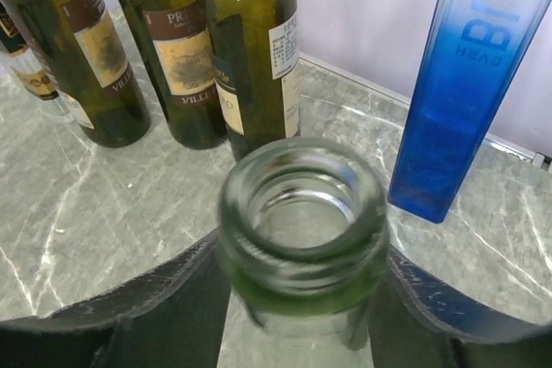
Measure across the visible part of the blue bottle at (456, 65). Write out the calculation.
True size: about 5.8 cm
Edge pixels: (425, 50), (506, 89)
Size in the image = sqrt((506 - 425)^2 + (89 - 50)^2) = 90 px
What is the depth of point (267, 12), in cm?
29.6
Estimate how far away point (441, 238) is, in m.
0.403
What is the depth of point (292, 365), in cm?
33.5
